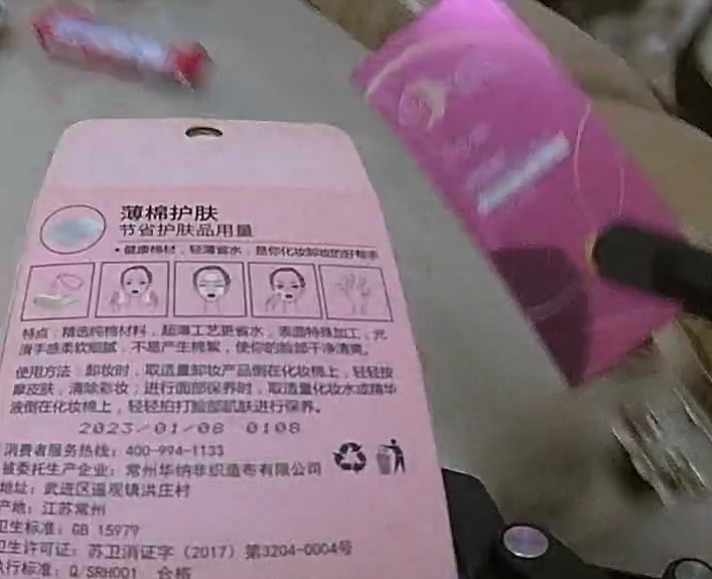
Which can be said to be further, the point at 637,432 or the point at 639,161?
the point at 639,161

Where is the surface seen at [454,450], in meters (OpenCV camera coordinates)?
(0.045, 0.069, 0.263)

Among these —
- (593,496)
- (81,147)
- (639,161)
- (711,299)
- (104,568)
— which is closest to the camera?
(104,568)

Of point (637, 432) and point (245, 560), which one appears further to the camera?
point (637, 432)

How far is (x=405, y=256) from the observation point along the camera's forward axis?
0.354 metres

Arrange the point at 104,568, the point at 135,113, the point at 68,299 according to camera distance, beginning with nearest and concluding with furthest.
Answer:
the point at 104,568 < the point at 68,299 < the point at 135,113

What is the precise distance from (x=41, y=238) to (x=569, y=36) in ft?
4.165

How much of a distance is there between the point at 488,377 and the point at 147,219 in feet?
0.784

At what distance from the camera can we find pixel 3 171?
29.3 cm

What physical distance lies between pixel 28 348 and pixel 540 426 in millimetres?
264

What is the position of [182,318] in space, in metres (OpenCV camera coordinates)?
(-0.025, 0.004, 0.087)

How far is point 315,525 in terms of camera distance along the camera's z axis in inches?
2.91

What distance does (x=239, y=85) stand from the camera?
456 mm

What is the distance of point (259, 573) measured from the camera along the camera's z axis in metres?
0.068

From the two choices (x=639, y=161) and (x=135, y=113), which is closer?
(x=135, y=113)

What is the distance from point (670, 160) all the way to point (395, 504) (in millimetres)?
921

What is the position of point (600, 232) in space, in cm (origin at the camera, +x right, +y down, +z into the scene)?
(7.2, -1.6, 17.0)

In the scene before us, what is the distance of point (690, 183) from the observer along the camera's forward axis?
803mm

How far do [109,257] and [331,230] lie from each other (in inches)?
1.43

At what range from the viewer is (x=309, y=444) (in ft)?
0.262

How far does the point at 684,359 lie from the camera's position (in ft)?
1.261

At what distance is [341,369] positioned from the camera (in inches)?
3.45
